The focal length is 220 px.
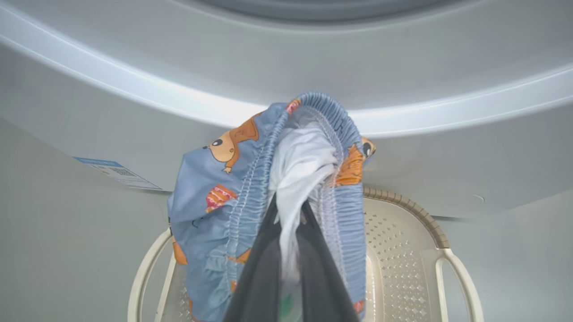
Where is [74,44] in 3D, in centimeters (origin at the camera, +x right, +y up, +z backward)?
(-14.0, 8.5, -13.6)

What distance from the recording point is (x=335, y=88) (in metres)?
0.139

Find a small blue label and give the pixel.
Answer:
[118, 171]

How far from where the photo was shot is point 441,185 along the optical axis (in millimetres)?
209

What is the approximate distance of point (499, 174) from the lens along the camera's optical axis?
0.550 ft

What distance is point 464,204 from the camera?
0.250m

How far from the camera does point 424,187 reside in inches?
8.64

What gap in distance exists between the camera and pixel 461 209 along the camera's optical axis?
27.3 centimetres

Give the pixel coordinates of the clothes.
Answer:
(210,192)

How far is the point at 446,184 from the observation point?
206mm

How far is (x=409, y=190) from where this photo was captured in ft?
0.769
